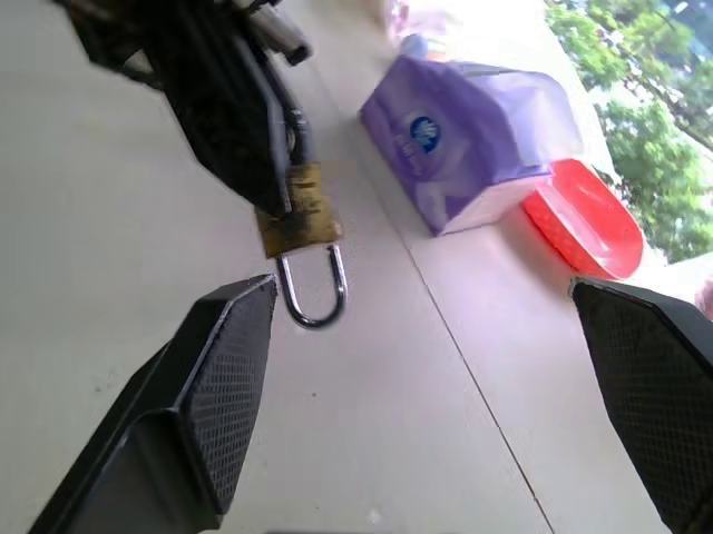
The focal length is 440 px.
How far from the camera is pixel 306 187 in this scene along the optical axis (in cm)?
12.9

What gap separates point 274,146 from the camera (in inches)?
4.72

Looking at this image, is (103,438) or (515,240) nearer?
(103,438)

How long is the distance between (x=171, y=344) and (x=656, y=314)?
7.9 cm

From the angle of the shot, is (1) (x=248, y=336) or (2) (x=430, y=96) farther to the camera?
(2) (x=430, y=96)

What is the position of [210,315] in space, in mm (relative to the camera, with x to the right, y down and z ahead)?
(-24, 8, 74)

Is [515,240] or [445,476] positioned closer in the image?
[445,476]

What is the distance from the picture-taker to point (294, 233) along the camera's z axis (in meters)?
0.13

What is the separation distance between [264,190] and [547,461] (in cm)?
26.7

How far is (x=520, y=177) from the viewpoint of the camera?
30.4 cm

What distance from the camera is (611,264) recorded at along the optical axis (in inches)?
14.49

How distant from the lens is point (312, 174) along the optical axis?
0.433ft

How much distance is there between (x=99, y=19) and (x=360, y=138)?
0.893ft

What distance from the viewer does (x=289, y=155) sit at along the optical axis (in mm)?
128

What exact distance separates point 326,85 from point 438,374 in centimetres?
26.7

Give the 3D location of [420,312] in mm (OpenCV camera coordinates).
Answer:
(48, 31, 306)

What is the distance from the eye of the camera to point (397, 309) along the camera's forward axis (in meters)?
0.30

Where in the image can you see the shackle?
[312,292]
